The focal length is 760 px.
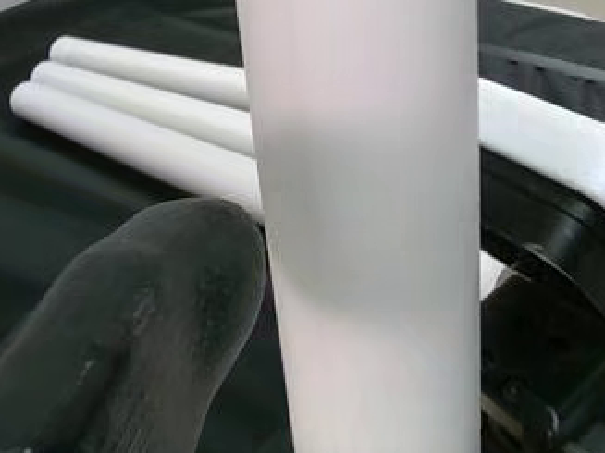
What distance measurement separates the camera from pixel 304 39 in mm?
95

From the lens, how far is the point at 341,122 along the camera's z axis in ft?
0.320

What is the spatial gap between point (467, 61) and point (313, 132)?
0.023 metres

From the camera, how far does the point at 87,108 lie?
53.3cm

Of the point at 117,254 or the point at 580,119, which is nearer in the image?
the point at 117,254

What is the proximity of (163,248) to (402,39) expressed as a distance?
0.039 meters

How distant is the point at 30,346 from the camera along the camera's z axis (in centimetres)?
6.8

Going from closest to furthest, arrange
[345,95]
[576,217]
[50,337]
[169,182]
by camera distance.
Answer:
[50,337], [345,95], [576,217], [169,182]

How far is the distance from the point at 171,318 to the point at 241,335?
0.022m

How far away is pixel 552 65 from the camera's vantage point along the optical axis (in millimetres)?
626

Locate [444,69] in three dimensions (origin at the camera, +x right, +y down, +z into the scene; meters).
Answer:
(0.019, -0.021, 0.097)

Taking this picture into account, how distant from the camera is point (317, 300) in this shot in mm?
110

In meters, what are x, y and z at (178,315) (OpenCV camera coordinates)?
(-0.012, 0.009, 0.078)

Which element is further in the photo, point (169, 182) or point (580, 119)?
point (169, 182)

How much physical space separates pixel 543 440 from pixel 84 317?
113 millimetres

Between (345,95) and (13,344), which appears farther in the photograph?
(345,95)

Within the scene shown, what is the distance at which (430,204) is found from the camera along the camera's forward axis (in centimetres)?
10.2

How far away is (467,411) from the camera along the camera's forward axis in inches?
4.83

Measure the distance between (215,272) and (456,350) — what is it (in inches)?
1.75

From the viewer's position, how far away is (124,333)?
68 mm

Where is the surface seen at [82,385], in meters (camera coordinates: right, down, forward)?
(-0.017, 0.013, 0.064)

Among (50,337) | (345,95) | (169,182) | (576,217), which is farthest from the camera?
(169,182)
